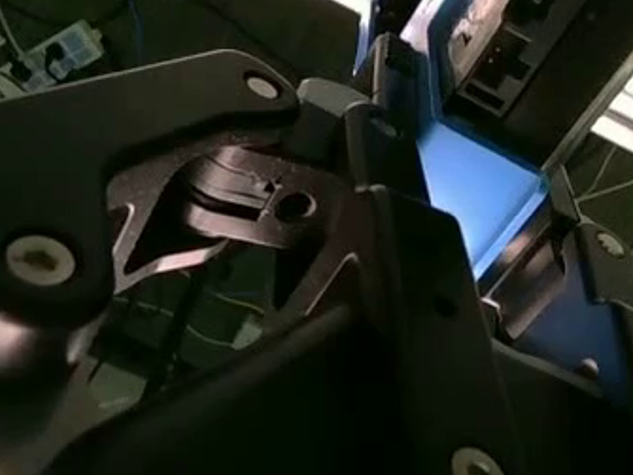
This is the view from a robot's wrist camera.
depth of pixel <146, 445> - 6.5 cm
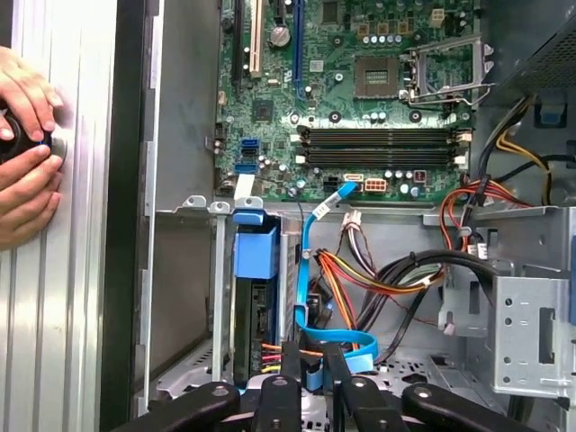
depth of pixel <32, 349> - 41.2 cm
